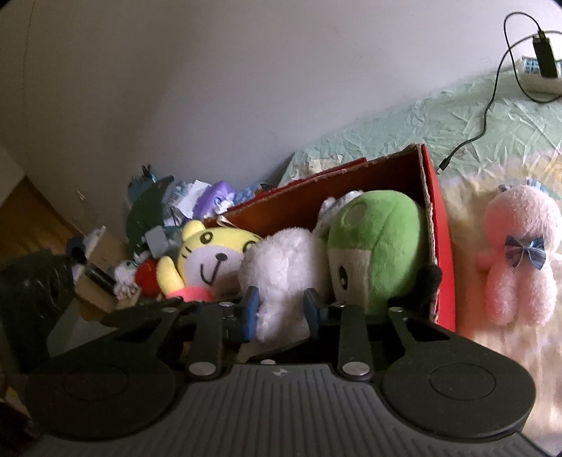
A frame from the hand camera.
(1) Does the point at (187, 27) or the point at (338, 172) sit farther from the camera?
Solution: The point at (187, 27).
(2) Depth comparison between the point at (333, 265) and the point at (63, 237): which is farther?
Solution: The point at (63, 237).
(3) What's the z-distance of the point at (76, 212) from the camera in cm?
Solution: 158.0 cm.
(4) Given the point at (498, 280) and the point at (480, 96), return the one farther from the camera.
Solution: The point at (480, 96).
(5) How far does the point at (498, 280) sit from the point at (480, 96) in cm?
Solution: 39.1 cm.
